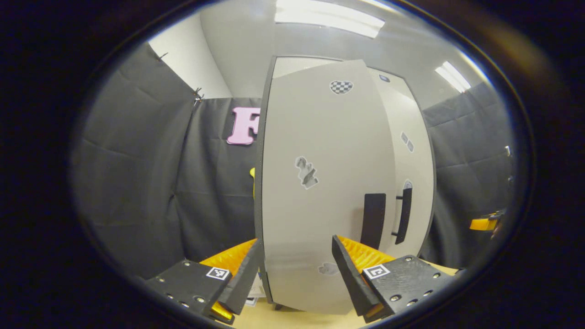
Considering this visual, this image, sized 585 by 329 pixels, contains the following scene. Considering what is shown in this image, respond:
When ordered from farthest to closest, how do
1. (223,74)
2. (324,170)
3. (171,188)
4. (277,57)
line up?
1. (223,74)
2. (171,188)
3. (277,57)
4. (324,170)

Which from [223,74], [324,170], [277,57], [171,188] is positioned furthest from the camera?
[223,74]

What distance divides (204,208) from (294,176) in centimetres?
76.9

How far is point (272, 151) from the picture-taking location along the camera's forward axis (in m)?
0.309

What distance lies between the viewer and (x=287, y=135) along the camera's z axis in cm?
30.0

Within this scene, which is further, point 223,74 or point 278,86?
point 223,74

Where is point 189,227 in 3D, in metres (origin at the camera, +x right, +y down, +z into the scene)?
(-0.654, 0.448, 0.675)

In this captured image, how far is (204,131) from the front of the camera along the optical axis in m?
0.883

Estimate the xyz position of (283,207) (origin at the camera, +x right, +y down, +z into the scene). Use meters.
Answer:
(-0.018, 0.097, 0.284)

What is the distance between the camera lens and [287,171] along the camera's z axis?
290 mm

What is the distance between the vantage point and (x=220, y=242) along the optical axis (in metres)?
0.716

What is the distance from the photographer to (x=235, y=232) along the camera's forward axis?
0.759m

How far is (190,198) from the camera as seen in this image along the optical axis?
0.739 meters

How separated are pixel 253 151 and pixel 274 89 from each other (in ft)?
2.026

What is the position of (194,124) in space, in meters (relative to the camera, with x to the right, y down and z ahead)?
(-0.740, -0.351, 0.881)

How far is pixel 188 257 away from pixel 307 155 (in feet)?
3.475

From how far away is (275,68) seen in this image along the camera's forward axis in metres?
0.371

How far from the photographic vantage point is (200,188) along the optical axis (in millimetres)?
776

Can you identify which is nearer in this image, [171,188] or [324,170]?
[324,170]

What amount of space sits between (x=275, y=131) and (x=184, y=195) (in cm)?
83.3

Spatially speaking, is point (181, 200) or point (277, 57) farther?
point (181, 200)

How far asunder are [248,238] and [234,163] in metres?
0.541

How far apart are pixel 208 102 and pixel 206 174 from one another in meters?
0.686
